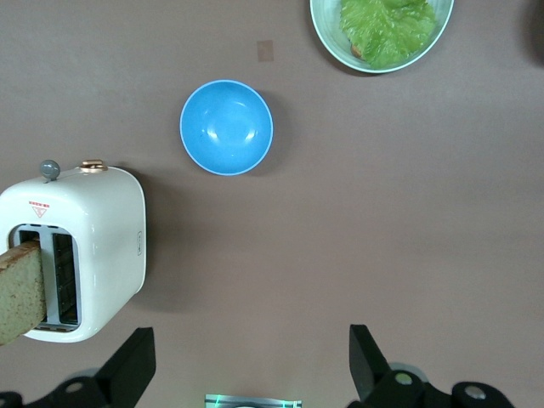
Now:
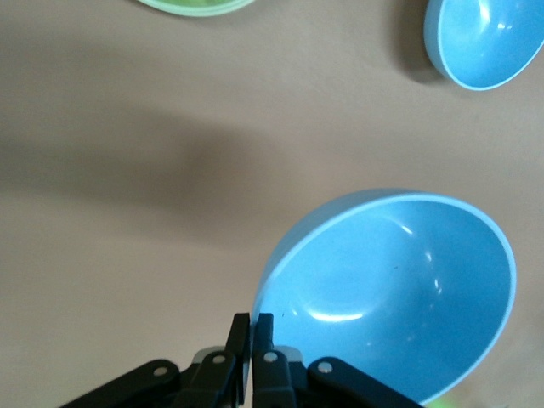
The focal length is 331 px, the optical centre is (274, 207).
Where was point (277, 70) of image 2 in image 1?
[445, 91]
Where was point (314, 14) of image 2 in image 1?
[465, 50]
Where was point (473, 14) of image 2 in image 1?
out of view
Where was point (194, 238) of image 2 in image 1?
[399, 218]
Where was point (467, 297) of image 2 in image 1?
out of view
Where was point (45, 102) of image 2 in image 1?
[311, 141]
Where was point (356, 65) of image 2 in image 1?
[503, 73]
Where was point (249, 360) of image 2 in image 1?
on the gripper
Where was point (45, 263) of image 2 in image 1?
[307, 244]
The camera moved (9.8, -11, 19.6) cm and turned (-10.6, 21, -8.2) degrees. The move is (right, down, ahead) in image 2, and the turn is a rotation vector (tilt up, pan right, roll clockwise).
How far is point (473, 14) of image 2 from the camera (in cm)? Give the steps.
In image 1: out of view, so can't triangulate
Depth: about 34.8 cm
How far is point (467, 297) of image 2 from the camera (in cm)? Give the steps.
In image 1: out of view, so can't triangulate
Depth: about 17.4 cm
